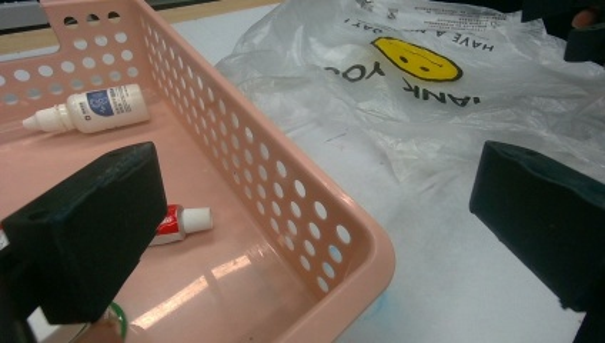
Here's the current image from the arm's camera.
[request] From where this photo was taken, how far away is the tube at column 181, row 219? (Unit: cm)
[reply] About 18.9 centimeters.
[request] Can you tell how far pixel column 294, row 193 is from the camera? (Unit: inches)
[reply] 6.0 inches.
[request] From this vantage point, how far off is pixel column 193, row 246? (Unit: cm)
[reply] Approximately 19.3 centimeters.
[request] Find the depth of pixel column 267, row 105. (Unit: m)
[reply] Maybe 0.302 meters.
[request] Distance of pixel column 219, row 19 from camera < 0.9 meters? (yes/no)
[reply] Yes.
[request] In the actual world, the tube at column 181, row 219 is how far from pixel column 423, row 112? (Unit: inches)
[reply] About 9.9 inches apart.
